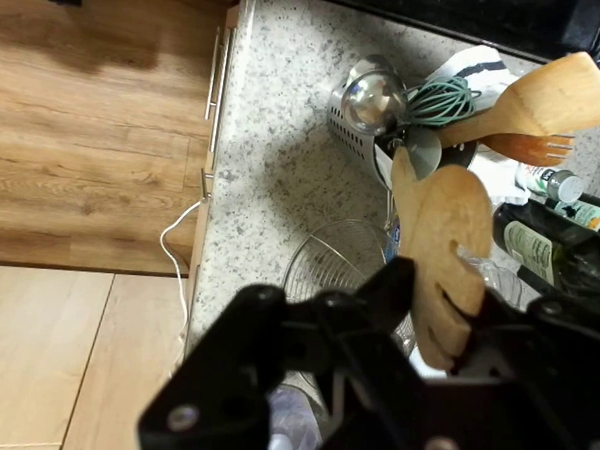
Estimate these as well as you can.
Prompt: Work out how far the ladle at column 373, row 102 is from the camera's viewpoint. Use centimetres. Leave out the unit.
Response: 39.1

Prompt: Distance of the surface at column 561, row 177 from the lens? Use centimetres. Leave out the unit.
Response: 61.9

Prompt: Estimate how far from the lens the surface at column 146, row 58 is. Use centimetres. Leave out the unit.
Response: 133.5

